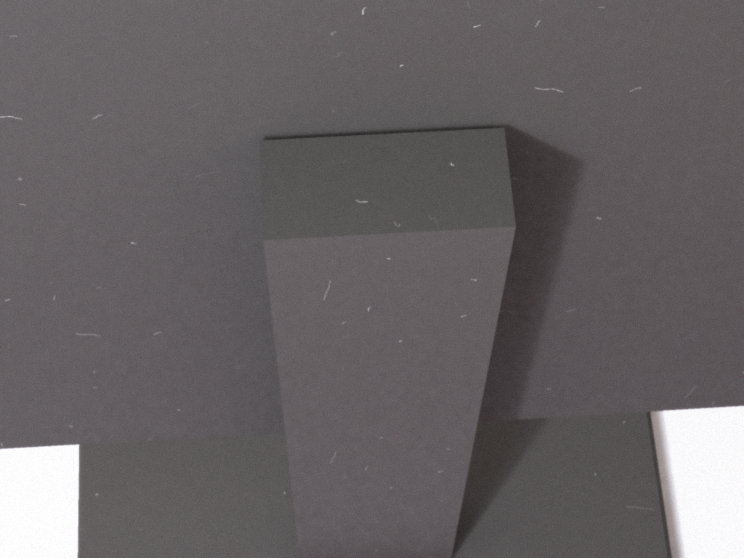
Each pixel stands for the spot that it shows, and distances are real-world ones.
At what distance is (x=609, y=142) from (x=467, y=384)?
9.0 cm

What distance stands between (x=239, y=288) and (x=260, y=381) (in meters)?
0.068

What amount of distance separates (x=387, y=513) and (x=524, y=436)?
9.9 cm

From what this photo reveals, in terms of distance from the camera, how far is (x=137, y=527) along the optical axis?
0.600m

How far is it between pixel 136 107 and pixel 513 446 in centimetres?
30.4

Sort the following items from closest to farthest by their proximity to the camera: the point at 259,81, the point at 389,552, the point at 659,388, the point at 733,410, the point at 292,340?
the point at 259,81 < the point at 292,340 < the point at 659,388 < the point at 389,552 < the point at 733,410

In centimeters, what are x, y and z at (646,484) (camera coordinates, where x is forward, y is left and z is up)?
(60.9, -10.4, -7.7)

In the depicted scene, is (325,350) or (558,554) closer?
(325,350)

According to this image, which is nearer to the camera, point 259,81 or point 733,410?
point 259,81

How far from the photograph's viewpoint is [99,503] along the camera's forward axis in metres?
0.604

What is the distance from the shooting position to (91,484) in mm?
607

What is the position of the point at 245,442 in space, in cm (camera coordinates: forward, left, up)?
(61.5, 4.8, -6.2)

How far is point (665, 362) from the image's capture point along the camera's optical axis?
50.2cm

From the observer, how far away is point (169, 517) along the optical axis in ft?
1.975

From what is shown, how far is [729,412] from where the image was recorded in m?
0.633

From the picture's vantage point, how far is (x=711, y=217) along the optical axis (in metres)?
0.413

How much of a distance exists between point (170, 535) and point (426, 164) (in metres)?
0.283

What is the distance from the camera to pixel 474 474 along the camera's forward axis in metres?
0.610

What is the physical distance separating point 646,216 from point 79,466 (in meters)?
0.284

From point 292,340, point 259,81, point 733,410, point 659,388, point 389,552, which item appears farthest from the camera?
point 733,410

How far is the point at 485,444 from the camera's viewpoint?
0.615m

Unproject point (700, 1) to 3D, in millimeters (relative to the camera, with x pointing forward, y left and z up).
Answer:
(325, -66, 56)
